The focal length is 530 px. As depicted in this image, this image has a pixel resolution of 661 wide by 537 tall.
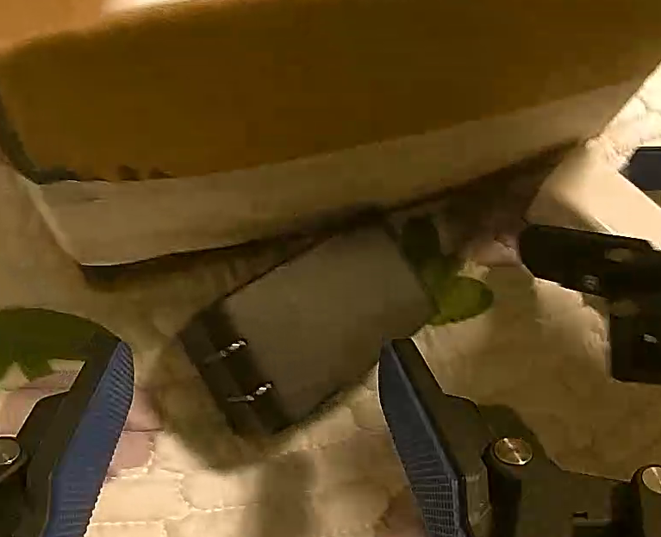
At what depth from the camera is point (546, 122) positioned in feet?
0.52

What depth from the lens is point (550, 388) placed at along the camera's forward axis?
0.17 meters

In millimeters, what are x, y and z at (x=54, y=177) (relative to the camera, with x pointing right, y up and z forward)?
(-55, 18, 95)

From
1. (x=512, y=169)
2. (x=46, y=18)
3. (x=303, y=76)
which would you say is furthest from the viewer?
(x=512, y=169)

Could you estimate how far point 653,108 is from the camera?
0.758 feet

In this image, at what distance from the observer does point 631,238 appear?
0.452 ft

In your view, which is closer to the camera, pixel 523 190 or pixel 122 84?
pixel 122 84

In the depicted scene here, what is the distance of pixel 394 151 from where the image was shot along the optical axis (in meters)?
0.14

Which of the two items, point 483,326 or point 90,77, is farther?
point 483,326

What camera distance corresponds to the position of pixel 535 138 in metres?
0.17

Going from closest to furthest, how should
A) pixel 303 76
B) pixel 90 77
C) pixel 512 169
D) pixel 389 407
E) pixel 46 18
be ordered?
pixel 90 77
pixel 303 76
pixel 389 407
pixel 46 18
pixel 512 169

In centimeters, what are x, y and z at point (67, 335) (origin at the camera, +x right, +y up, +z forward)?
(-8.0, -2.2, 14.9)

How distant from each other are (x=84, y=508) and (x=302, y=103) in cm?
8.7

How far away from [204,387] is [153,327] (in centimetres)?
2.5

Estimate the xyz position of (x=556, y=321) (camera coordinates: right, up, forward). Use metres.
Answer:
(0.082, -0.020, 0.179)

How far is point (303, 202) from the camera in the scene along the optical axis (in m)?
0.14

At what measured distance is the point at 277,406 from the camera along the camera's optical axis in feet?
0.42

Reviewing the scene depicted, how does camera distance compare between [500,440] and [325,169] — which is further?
[325,169]

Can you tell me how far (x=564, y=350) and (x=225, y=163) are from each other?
0.13 metres

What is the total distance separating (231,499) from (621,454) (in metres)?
0.13

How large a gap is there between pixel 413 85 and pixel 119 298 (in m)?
0.11

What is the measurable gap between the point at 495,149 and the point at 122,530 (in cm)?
15.6

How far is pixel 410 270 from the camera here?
15.7cm
